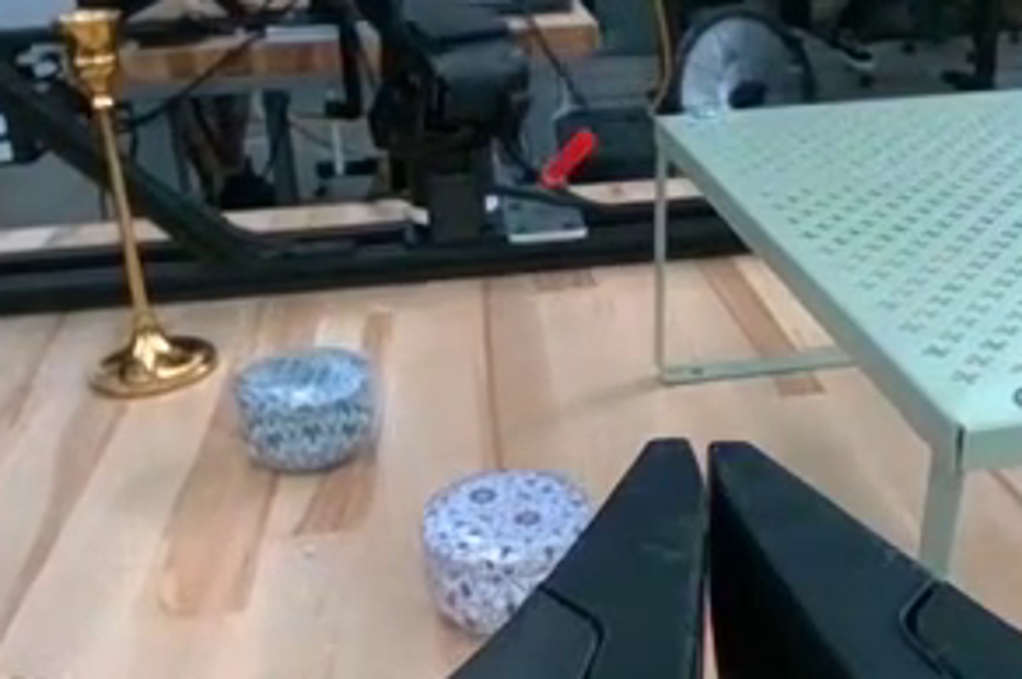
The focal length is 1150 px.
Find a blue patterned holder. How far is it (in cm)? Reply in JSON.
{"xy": [306, 390], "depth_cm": 51.2}
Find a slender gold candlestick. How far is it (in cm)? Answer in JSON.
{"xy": [155, 365], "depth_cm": 61.9}
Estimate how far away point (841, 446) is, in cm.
52.4
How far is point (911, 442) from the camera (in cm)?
52.5
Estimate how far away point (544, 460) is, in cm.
52.4
